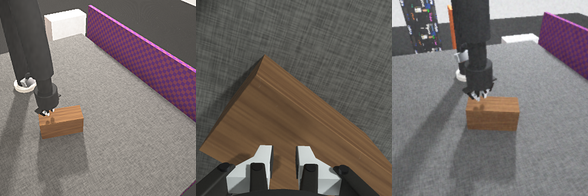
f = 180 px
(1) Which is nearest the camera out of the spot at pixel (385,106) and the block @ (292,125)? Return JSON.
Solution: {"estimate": "block @ (292,125)"}
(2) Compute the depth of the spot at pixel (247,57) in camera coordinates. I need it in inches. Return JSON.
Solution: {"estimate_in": 6.7}
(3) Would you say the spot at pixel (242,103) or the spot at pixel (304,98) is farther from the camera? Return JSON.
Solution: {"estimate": "spot at pixel (304,98)"}
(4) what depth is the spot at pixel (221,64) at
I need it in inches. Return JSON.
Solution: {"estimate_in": 6.7}
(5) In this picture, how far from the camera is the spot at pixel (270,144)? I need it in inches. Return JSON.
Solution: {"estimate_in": 4.5}
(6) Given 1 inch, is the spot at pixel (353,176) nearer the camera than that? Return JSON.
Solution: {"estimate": false}
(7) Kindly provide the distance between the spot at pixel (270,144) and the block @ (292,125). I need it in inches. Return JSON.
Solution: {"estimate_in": 0.8}
